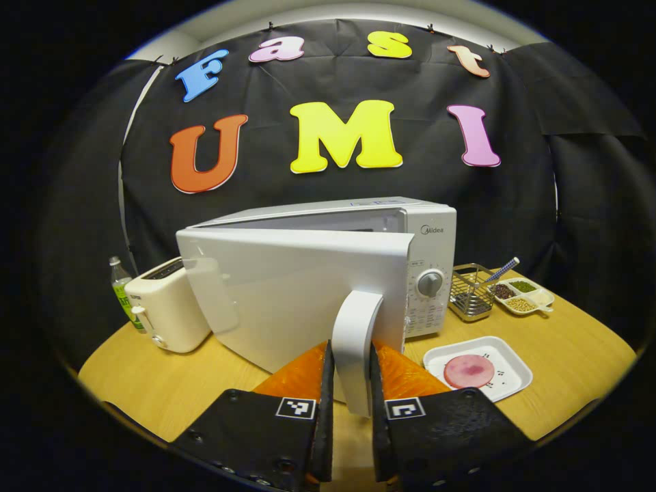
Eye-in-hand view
Question: what is distance between point (200,339) and the pink round food at (469,370)
a) 21.3 cm b) 98.7 cm c) 45.9 cm
Answer: c) 45.9 cm

Question: what is distance between point (503,374) and point (320,144)
a) 74.5 cm b) 192.4 cm c) 46.4 cm d) 119.7 cm
Answer: a) 74.5 cm

Question: what is distance between point (373,165) and point (366,331)
a) 37.2 cm b) 23.0 cm c) 60.2 cm
Answer: c) 60.2 cm

Question: what is distance between point (426,283) and point (275,250)
a) 22.0 cm b) 36.3 cm
Answer: a) 22.0 cm

